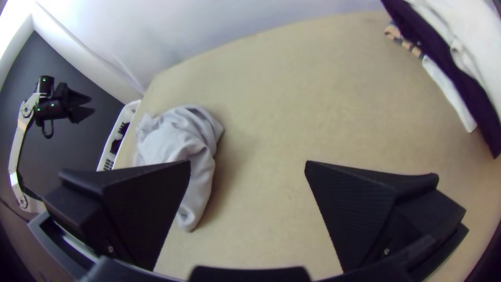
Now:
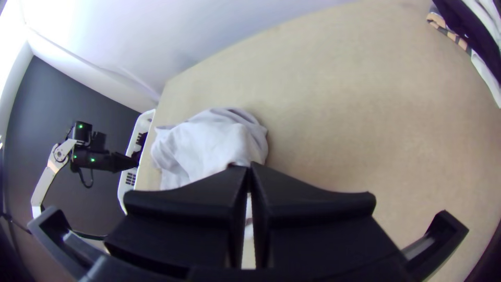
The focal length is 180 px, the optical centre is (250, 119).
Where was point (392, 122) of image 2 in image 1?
[332, 112]
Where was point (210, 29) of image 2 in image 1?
[199, 31]
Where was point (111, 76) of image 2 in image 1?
[103, 63]
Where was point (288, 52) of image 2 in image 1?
[259, 56]
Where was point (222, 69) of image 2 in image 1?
[203, 66]
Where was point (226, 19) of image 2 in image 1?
[214, 23]
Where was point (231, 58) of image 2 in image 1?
[213, 58]
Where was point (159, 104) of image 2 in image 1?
[144, 98]
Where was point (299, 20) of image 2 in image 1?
[273, 30]
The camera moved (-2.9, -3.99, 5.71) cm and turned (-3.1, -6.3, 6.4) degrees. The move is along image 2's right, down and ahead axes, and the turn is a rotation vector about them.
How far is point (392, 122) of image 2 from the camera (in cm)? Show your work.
Match in image 1: (332, 112)
Lens distortion: too large to triangulate
Depth by eye ≈ 16.1 cm
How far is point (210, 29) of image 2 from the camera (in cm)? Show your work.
Match in image 1: (199, 31)
Lens distortion: too large to triangulate
Depth by eye ≈ 52.9 cm
